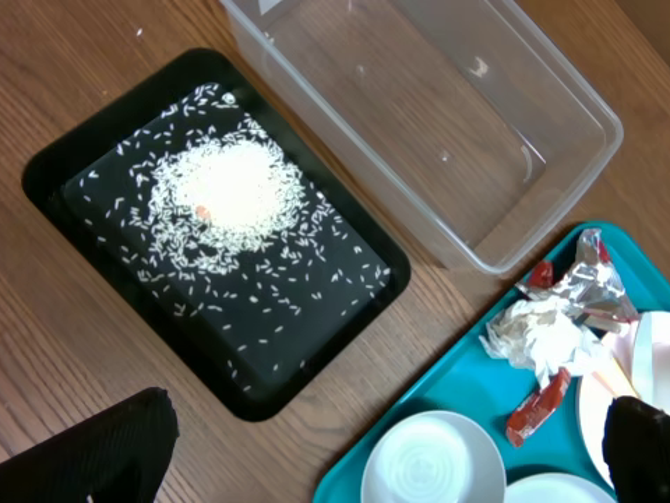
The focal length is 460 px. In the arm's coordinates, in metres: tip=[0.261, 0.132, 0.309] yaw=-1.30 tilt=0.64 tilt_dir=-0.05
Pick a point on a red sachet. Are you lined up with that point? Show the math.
Red sachet: at (543, 403)
Spot straight below the gripper: (307, 342)
Error right in the picture: about 0.215 m
Error up in the picture: about -0.055 m
Picture right, in the arm's axes = (cos(yaw), sin(yaw)) = (cos(-1.30), sin(-1.30)) = (0.267, -0.964)
Picture up, in the arm's axes = (-sin(yaw), cos(yaw)) = (0.964, 0.267)
Move = error right * picture right + error up * picture up = 0.215 * (0.267, -0.964) + (-0.055) * (0.964, 0.267) = (0.004, -0.222) m
Goal = tip + move = (0.261, 0.132) + (0.004, -0.222) = (0.265, -0.090) m
Length of the move = sqrt(0.004^2 + (-0.222)^2) = 0.222 m
Lined up (within 0.02 m)? 0.222 >= 0.02, so no
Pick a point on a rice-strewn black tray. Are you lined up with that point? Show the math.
Rice-strewn black tray: at (257, 322)
Spot straight below the gripper: (307, 342)
Error right in the picture: about -0.044 m
Error up in the picture: about 0.017 m
Picture right, in the arm's axes = (cos(yaw), sin(yaw)) = (cos(-1.30), sin(-1.30)) = (0.267, -0.964)
Picture up, in the arm's axes = (-sin(yaw), cos(yaw)) = (0.964, 0.267)
Move = error right * picture right + error up * picture up = -0.044 * (0.267, -0.964) + 0.017 * (0.964, 0.267) = (0.005, 0.047) m
Goal = tip + move = (0.261, 0.132) + (0.005, 0.047) = (0.266, 0.179) m
Length of the move = sqrt(0.005^2 + 0.047^2) = 0.047 m
Lined up (within 0.02 m)? 0.047 >= 0.02, so no
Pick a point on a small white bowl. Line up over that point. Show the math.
Small white bowl: at (434, 461)
Spot straight below the gripper: (307, 342)
Error right in the picture: about 0.115 m
Error up in the picture: about -0.105 m
Picture right, in the arm's axes = (cos(yaw), sin(yaw)) = (cos(-1.30), sin(-1.30)) = (0.267, -0.964)
Picture up, in the arm's axes = (-sin(yaw), cos(yaw)) = (0.964, 0.267)
Move = error right * picture right + error up * picture up = 0.115 * (0.267, -0.964) + (-0.105) * (0.964, 0.267) = (-0.071, -0.139) m
Goal = tip + move = (0.261, 0.132) + (-0.071, -0.139) = (0.190, -0.007) m
Length of the move = sqrt((-0.071)^2 + (-0.139)^2) = 0.156 m
Lined up before the move (within 0.02 m)? 0.156 >= 0.02, so no
